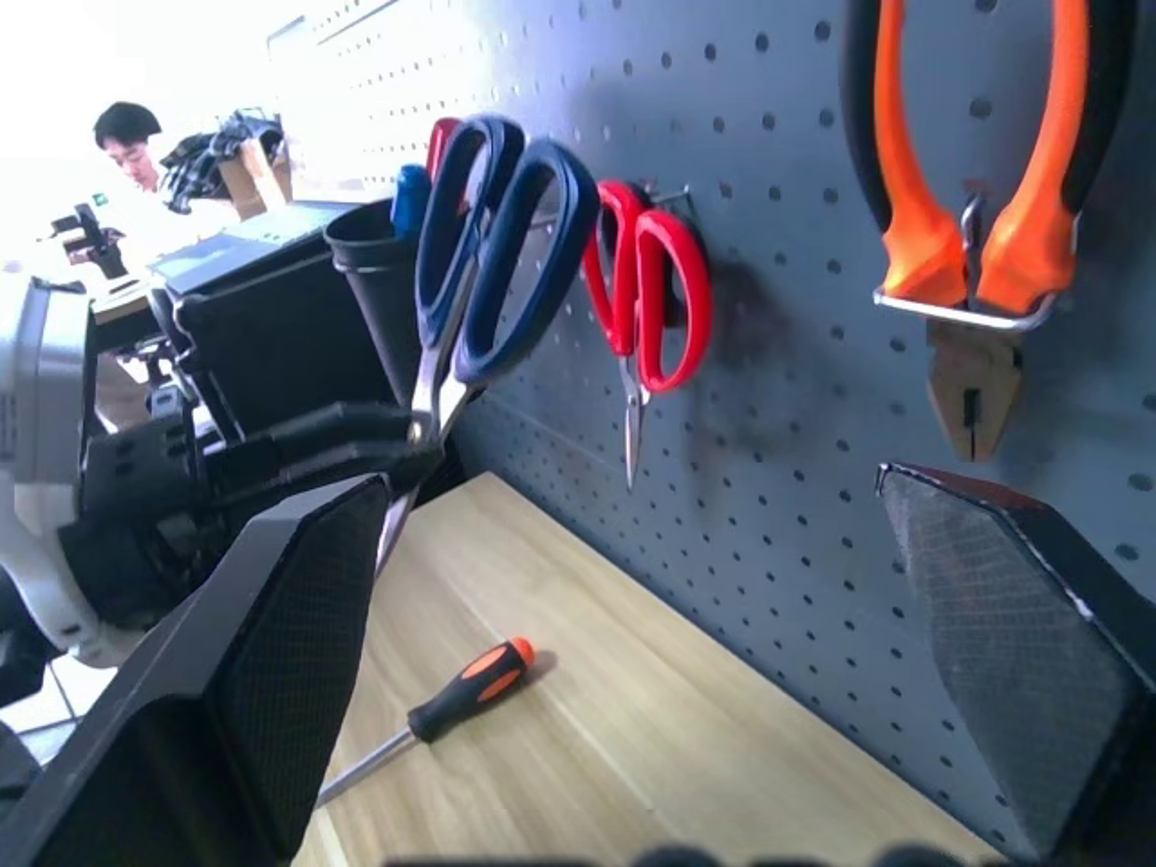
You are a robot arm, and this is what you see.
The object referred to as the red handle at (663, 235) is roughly 7 centimeters long.
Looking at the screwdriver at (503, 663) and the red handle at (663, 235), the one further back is the screwdriver.
